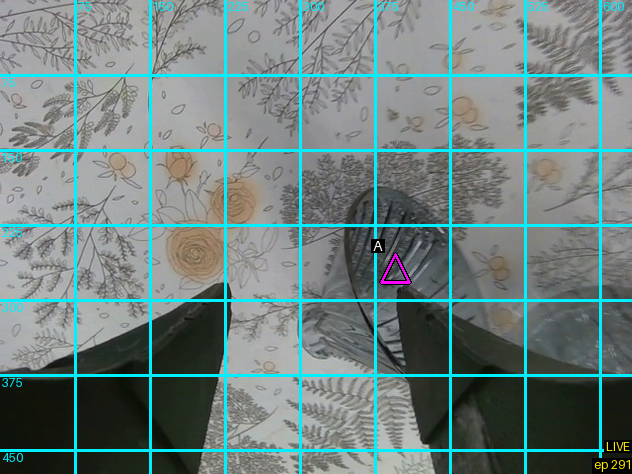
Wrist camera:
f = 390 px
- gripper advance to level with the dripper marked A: 5.8 cm.
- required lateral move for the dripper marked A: Right.
